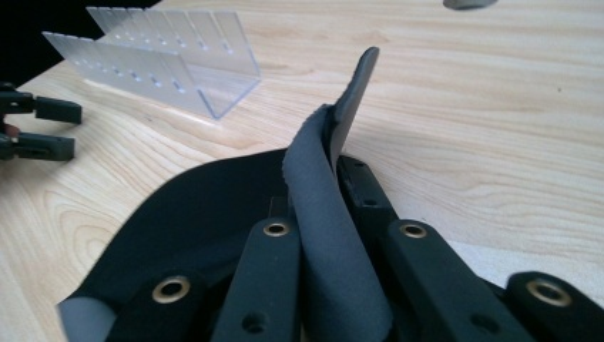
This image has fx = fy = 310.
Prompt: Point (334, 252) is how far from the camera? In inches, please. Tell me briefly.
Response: Point (334, 252) sits 2.7in from the camera.

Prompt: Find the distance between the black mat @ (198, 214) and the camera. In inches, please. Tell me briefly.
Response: The distance between the lens and the black mat @ (198, 214) is 7.7in.

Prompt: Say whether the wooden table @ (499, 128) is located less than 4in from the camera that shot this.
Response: Nope

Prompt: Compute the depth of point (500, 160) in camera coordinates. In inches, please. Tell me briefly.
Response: The camera is separated from point (500, 160) by 7.0in.

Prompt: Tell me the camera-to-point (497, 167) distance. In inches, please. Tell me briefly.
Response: The camera sees point (497, 167) at a depth of 6.9in.

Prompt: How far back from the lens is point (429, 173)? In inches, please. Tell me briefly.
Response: The camera is separated from point (429, 173) by 7.3in.

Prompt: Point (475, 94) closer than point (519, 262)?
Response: Nope

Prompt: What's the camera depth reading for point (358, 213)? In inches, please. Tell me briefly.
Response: The range from the camera to point (358, 213) is 3.3in.

